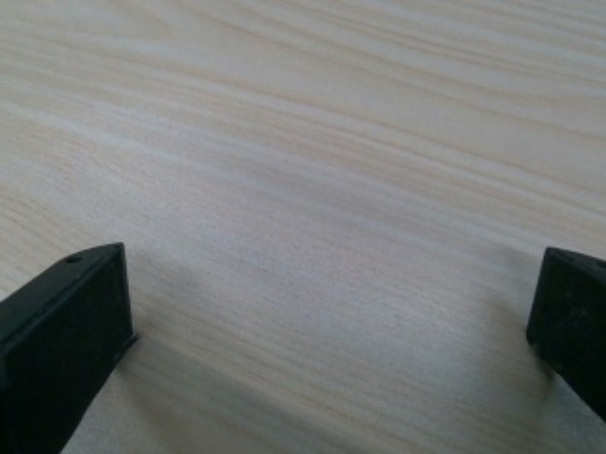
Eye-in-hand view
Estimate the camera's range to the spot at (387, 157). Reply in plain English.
It's roughly 12.2 centimeters from the lens.
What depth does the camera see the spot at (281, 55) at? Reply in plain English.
It's 13.9 centimeters away.
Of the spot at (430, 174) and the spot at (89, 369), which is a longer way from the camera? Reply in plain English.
The more distant is the spot at (430, 174).
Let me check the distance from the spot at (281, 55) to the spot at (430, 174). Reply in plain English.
About 6.4 centimeters.
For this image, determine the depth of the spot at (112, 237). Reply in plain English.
Roughly 10.9 centimeters.
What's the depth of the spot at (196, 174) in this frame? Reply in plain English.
It's 11.8 centimeters away.
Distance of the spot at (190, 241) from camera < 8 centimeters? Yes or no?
No
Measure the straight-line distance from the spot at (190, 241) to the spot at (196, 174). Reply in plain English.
Approximately 2.1 centimeters.
